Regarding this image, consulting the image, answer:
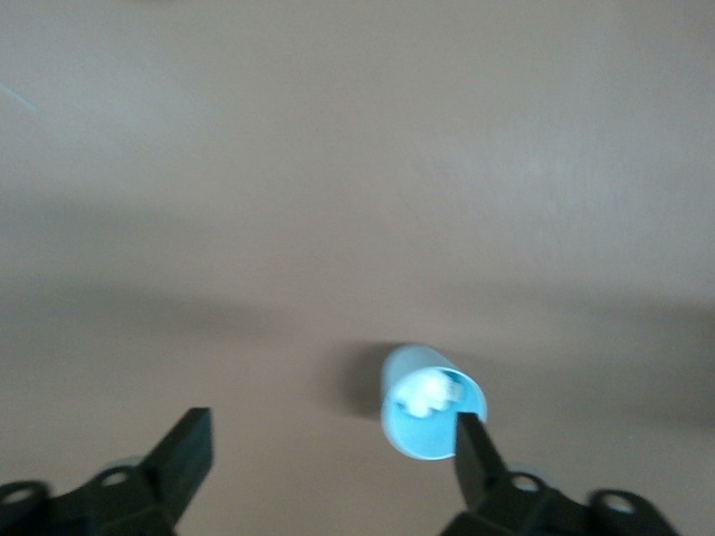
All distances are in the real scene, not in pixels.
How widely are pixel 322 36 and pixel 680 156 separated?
326 millimetres

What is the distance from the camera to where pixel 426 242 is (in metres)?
0.379

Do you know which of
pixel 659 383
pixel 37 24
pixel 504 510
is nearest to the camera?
pixel 504 510

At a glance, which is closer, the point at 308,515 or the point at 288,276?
the point at 288,276

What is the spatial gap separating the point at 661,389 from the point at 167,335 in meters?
0.467

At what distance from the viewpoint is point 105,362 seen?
1.248 feet

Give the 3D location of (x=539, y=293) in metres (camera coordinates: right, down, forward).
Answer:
(0.162, 0.018, 0.392)

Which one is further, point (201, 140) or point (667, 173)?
point (667, 173)

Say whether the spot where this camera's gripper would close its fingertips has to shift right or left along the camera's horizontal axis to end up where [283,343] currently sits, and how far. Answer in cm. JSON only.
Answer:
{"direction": "left", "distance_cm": 5.9}

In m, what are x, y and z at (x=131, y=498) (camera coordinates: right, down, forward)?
(-0.054, 0.053, 0.101)

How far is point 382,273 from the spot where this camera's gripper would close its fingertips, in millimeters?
229

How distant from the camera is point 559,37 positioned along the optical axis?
13.97 inches

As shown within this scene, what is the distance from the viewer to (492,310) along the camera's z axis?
0.393m

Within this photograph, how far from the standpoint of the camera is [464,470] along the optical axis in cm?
13.7

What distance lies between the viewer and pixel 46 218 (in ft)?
1.168

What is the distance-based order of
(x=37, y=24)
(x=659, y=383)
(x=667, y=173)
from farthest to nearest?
(x=659, y=383), (x=667, y=173), (x=37, y=24)

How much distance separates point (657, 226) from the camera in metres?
0.387

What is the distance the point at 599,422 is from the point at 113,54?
0.539m

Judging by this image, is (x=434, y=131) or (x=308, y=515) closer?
(x=434, y=131)

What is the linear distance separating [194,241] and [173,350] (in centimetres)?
9.9

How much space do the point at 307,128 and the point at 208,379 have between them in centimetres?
23.7

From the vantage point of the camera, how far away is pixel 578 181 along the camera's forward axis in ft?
1.235

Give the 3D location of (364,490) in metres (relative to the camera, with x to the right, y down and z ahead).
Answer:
(0.004, 0.212, 0.418)

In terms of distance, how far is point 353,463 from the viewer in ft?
1.356

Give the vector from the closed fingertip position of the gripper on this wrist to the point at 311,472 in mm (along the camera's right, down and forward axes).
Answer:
(-37, 129, 247)

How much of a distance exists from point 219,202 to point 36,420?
25.8cm

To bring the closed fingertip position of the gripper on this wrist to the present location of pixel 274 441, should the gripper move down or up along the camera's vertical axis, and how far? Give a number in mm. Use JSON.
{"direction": "down", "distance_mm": 96}
